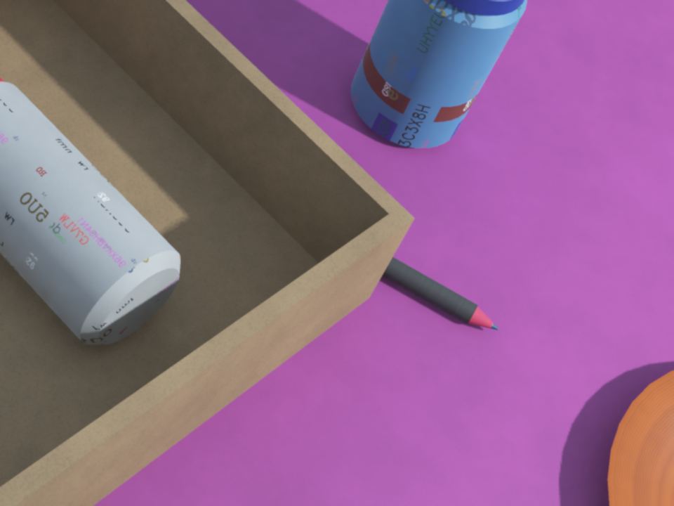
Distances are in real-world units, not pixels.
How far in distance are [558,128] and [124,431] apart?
40.7 cm

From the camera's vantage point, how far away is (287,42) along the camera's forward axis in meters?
0.798

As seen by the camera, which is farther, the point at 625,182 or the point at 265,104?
the point at 625,182

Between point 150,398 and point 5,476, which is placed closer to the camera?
point 150,398

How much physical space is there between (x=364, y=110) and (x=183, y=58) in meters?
0.125

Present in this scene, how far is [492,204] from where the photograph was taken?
768 mm

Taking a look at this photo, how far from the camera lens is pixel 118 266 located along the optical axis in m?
0.585

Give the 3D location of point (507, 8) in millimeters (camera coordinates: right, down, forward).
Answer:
(93, -133, 686)

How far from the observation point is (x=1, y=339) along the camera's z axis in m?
0.615

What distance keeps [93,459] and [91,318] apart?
0.083 meters

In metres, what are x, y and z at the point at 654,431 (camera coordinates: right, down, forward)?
(0.173, 0.097, 0.688)

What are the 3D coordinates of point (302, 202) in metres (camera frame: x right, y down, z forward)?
(-0.019, -0.028, 0.683)

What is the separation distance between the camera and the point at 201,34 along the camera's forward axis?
67.3cm

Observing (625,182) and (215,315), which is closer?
(215,315)

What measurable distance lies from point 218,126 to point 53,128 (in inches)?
4.17

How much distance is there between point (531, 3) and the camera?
0.893m

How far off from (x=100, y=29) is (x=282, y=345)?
23.3 cm

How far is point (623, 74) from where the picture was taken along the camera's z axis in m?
0.878

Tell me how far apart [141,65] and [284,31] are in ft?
0.380

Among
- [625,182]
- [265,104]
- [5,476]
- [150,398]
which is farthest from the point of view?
[625,182]

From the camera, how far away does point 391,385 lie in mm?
670

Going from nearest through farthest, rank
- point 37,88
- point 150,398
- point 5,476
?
point 150,398 < point 5,476 < point 37,88

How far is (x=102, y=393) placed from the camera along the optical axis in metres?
0.614
